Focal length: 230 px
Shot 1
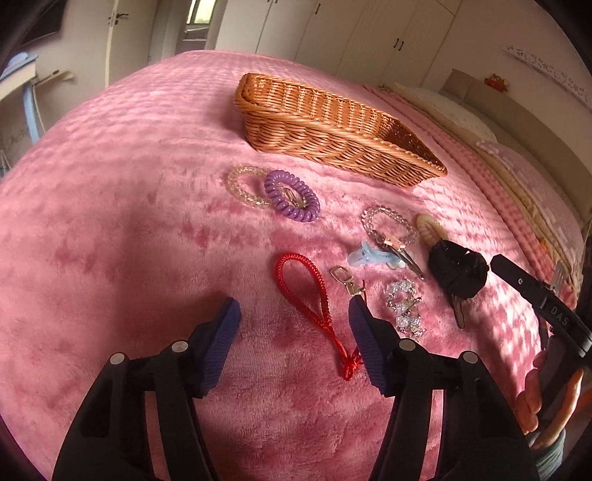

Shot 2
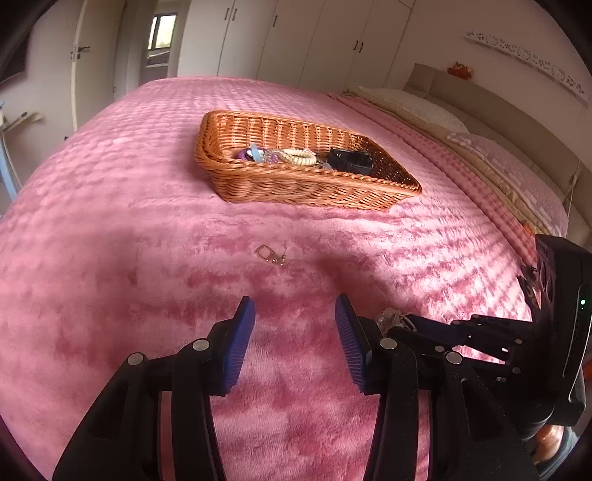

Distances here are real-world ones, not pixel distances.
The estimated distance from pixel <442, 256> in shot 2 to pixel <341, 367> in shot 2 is 24 centimeters.
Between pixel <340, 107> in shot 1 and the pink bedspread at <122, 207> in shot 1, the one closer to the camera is the pink bedspread at <122, 207> in shot 1.
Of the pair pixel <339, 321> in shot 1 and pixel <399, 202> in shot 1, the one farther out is pixel <399, 202> in shot 1.
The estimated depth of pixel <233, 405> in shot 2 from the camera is 11 centimeters.
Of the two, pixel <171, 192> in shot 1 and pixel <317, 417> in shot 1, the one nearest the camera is pixel <317, 417> in shot 1.
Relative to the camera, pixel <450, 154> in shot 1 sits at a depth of 69 centimeters.
